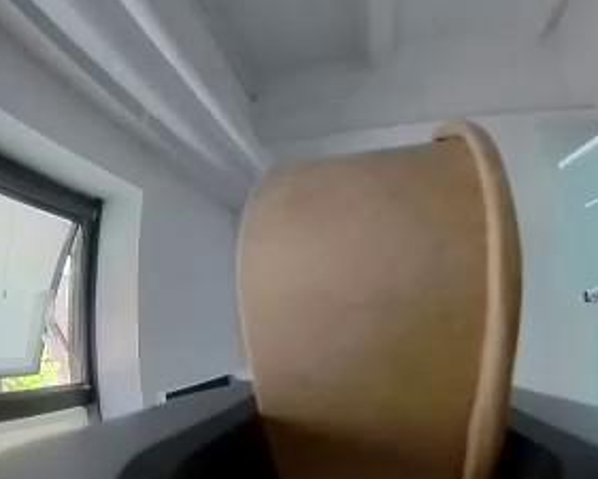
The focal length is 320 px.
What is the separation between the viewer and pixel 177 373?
60.63 inches

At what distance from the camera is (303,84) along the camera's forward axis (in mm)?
2739

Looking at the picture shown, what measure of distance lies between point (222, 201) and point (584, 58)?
128.36 inches

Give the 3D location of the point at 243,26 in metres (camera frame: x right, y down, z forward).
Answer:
(-0.490, -1.649, 2.262)

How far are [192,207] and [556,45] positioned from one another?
11.538 ft

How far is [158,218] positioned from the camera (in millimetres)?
1615

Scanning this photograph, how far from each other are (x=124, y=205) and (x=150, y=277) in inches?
14.36

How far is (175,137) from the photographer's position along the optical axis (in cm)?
153.1

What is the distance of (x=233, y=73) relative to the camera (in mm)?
2485

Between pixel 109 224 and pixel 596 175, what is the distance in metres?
3.046

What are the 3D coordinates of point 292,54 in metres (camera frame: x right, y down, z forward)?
(-0.103, -1.608, 2.581)

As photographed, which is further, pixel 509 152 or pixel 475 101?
pixel 475 101

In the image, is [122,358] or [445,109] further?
[445,109]

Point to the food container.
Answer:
(373,358)

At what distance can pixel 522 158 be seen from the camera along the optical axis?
1.869 meters

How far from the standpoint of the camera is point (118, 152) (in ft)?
4.458

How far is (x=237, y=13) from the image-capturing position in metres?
2.141

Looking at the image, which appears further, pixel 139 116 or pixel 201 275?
pixel 201 275
